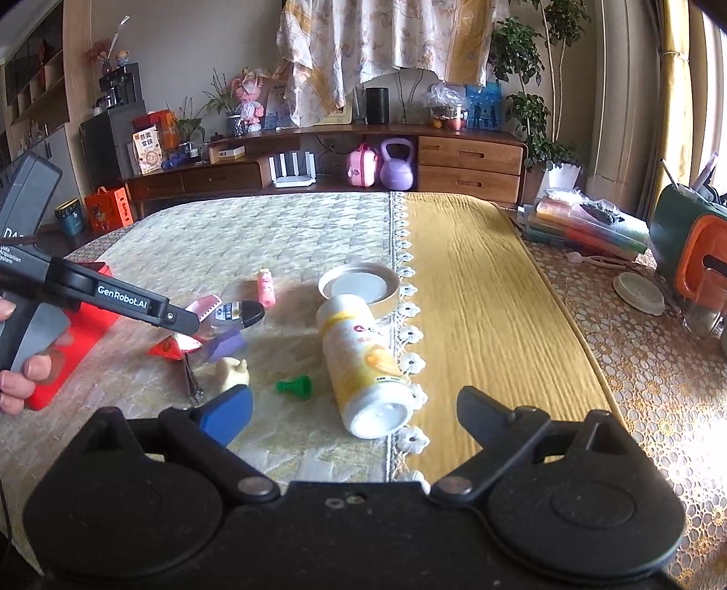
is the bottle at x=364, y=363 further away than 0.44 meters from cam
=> no
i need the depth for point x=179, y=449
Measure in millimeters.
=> Roughly 66 millimeters from the viewpoint.
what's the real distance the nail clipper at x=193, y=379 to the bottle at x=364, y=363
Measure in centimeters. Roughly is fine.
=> Roughly 14 centimeters in a straight line.
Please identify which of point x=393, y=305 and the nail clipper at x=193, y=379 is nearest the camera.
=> The nail clipper at x=193, y=379 is the nearer one.
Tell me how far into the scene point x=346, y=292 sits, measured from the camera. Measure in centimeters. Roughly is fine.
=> Approximately 31 centimeters.
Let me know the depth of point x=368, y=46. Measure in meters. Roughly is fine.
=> It's 1.32 meters away.
